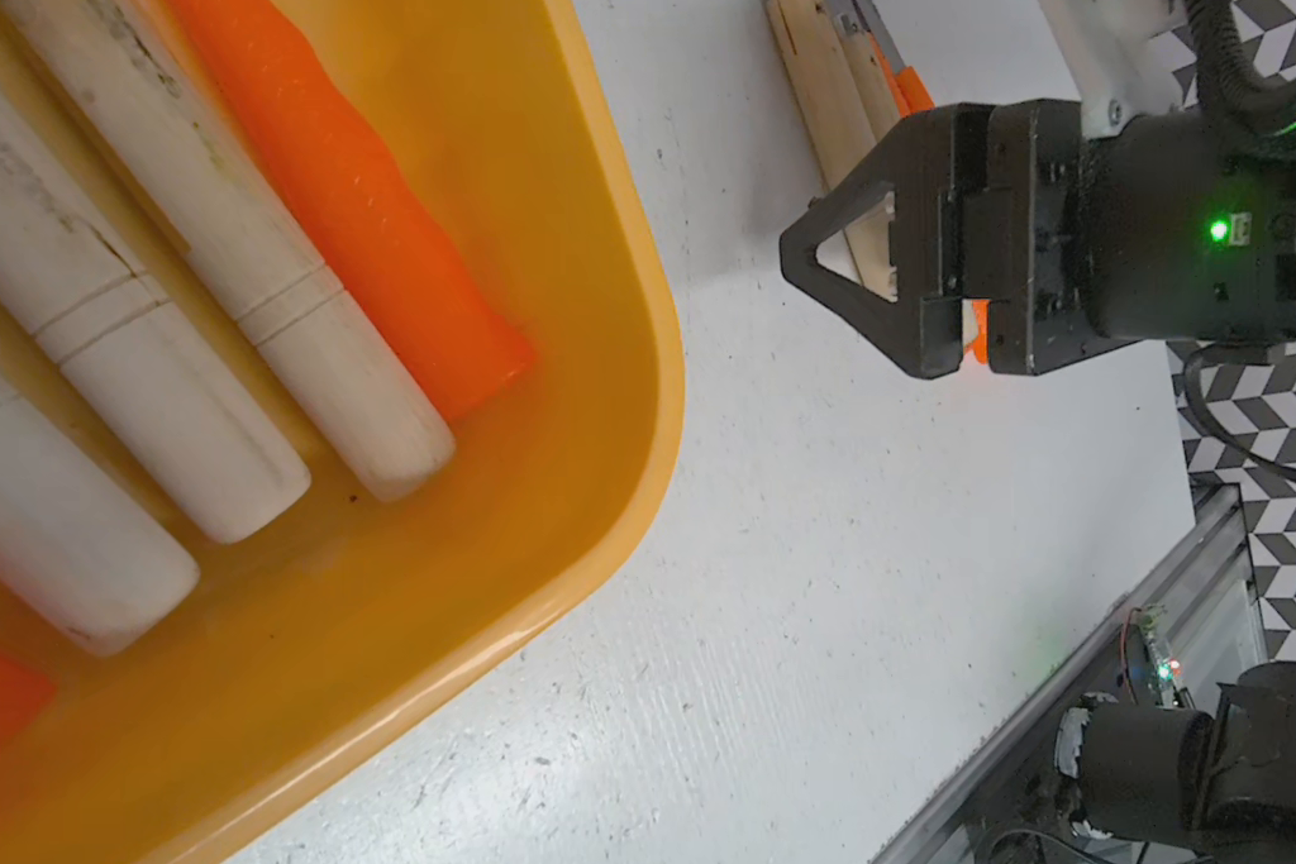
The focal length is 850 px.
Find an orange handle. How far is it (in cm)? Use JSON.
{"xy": [330, 170], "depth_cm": 18.8}
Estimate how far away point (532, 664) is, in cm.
25.0
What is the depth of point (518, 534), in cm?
18.4
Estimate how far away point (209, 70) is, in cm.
18.5
